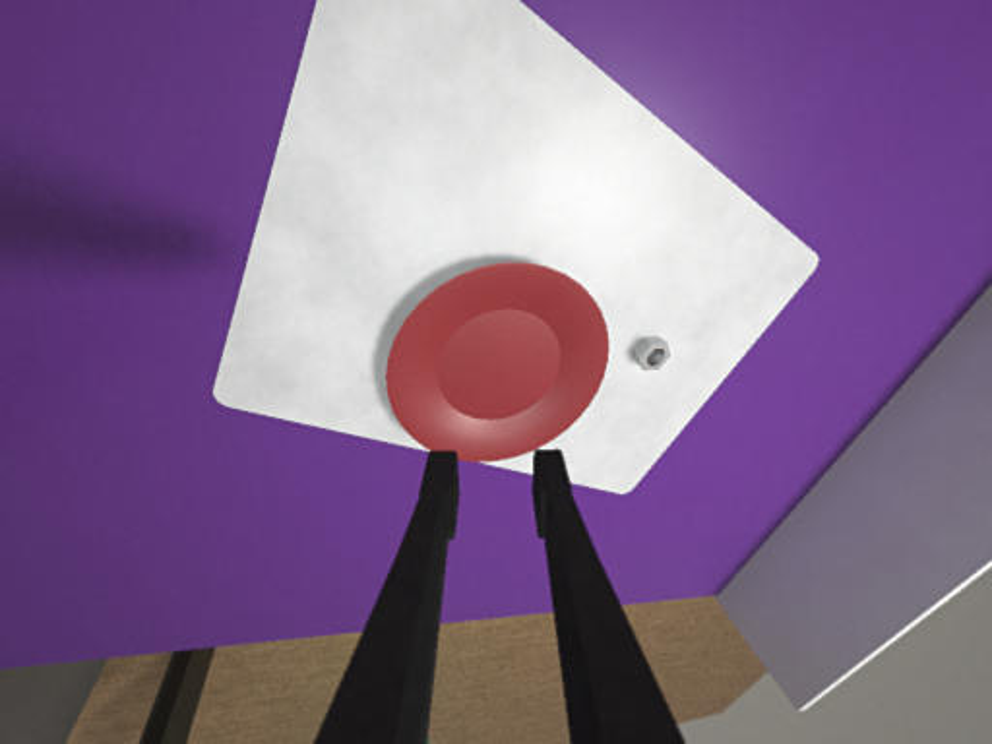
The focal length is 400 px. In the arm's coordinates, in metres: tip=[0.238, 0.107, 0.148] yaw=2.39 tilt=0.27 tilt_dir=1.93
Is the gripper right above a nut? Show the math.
Nut: pixel (655, 357)
Spot straight below the gripper: (425, 274)
Offset right in the picture ≈ 0.236 m
Offset up in the picture ≈ -0.111 m
Picture right, in the arm's axes = (cos(yaw), sin(yaw)) = (cos(2.39), sin(2.39)) = (-0.731, 0.683)
Picture up, in the arm's axes = (-sin(yaw), cos(yaw)) = (-0.683, -0.731)
Move = offset right × picture right + offset up × picture up = 0.236 × (-0.731, 0.683) + (-0.111) × (-0.683, -0.731) = (-0.097, 0.242) m
Target = tip + move = (0.238, 0.107) + (-0.097, 0.242) = (0.141, 0.349) m
Distance to move = √((-0.097)² + 0.242²) = 0.261 m
Lined up (within 0.02 m)? 0.261 ≥ 0.02, so no
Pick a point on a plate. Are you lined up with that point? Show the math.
Plate: pixel (496, 361)
Spot straight below the gripper: (425, 274)
Offset right in the picture ≈ 0.059 m
Offset up in the picture ≈ -0.090 m
Picture right, in the arm's axes = (cos(yaw), sin(yaw)) = (cos(2.39), sin(2.39)) = (-0.731, 0.683)
Picture up, in the arm's axes = (-sin(yaw), cos(yaw)) = (-0.683, -0.731)
Move = offset right × picture right + offset up × picture up = 0.059 × (-0.731, 0.683) + (-0.090) × (-0.683, -0.731) = (0.018, 0.106) m
Target = tip + move = (0.238, 0.107) + (0.018, 0.106) = (0.256, 0.213) m
Distance to move = √(0.018² + 0.106²) = 0.108 m
Lined up (within 0.02 m)? 0.108 ≥ 0.02, so no
